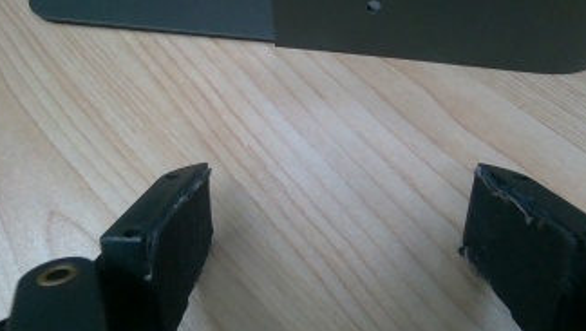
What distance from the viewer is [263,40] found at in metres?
0.143

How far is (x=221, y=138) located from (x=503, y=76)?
0.097 m

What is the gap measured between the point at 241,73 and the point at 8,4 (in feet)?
0.338

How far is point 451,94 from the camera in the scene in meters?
0.129

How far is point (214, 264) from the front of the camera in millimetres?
103

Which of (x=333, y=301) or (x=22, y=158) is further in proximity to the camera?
(x=22, y=158)

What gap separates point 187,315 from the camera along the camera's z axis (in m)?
0.096

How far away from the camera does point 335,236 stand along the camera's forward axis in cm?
10.6

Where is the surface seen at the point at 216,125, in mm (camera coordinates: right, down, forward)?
(-24, -13, 125)

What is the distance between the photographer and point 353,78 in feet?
0.438

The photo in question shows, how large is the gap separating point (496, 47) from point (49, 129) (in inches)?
5.78

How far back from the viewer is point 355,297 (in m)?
0.097

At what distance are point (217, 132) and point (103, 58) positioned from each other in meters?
0.055

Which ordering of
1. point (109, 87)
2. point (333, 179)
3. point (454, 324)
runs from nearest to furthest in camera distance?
point (454, 324) < point (333, 179) < point (109, 87)

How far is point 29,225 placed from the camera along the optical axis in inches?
4.32

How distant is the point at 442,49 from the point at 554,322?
9.6cm

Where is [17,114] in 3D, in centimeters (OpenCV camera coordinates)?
(-9.0, -1.7, 13.0)

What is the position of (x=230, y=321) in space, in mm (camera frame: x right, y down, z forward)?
(-15, 38, 95)

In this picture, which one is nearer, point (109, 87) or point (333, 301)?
point (333, 301)

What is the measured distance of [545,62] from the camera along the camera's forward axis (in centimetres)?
12.9

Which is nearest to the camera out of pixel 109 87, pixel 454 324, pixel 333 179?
pixel 454 324

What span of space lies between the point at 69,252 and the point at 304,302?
0.064 meters

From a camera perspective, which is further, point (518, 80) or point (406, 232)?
point (518, 80)
